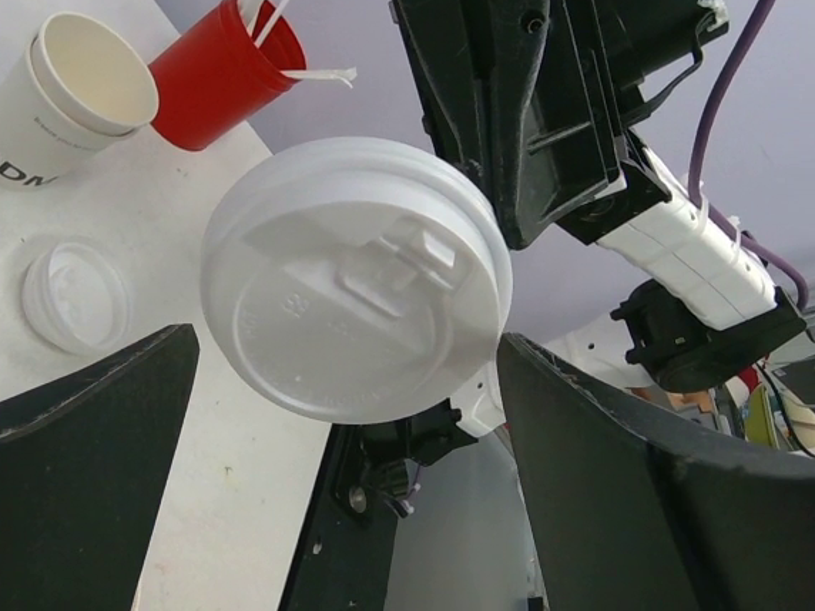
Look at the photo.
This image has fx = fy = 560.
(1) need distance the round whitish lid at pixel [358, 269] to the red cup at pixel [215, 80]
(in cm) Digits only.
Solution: 48.0
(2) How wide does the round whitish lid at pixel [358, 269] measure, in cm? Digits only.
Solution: 8.1
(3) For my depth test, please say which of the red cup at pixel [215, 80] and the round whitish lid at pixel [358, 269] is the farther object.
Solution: red cup
